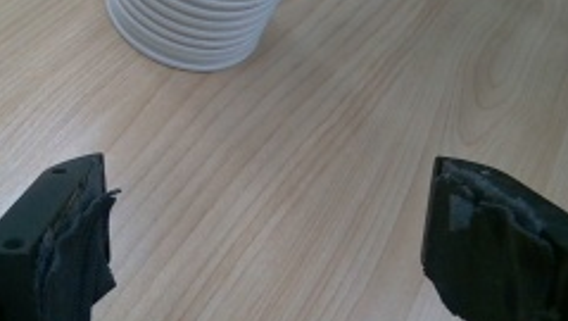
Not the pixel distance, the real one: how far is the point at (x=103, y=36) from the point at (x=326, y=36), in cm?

11.0 cm

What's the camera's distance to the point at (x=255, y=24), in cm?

21.4 cm

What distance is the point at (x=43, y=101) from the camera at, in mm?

186 mm

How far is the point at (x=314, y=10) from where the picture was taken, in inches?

10.7 in

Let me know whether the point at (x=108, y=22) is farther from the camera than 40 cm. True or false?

false

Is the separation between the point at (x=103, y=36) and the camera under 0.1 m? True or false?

false

